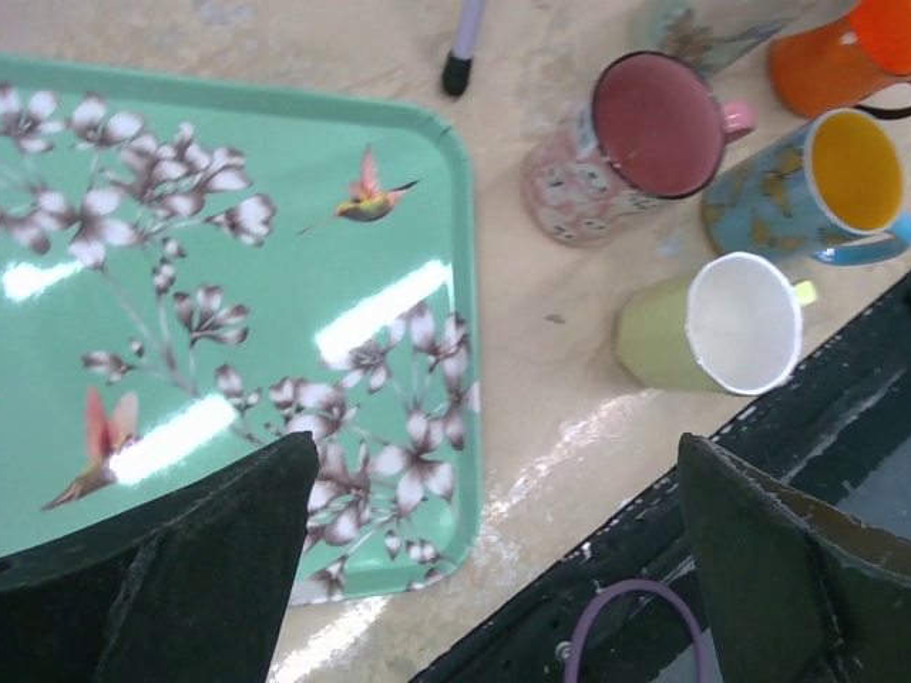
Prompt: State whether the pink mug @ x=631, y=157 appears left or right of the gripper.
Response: Right

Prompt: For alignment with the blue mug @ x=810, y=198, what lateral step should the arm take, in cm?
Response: 18.5 cm to the right

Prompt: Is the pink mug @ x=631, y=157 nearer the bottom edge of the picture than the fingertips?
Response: No

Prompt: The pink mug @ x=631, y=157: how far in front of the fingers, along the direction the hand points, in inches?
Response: 9.2 in

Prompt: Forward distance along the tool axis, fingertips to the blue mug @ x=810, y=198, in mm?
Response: 242 mm

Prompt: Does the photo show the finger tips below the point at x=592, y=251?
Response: Yes

